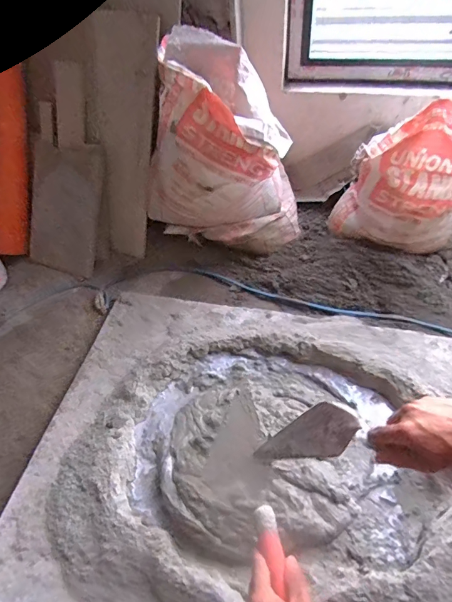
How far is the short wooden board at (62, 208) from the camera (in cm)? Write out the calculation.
Endpoints: (85, 144), (78, 277)
Physical span ≈ 36.6 cm
Span in pixels = sqrt((85 - 78)^2 + (277 - 144)^2) = 133 px
Focal length ≈ 390 px
Depth = focal length * physical span / span in pixels = 390 * 36.6 / 133 = 107.3 cm
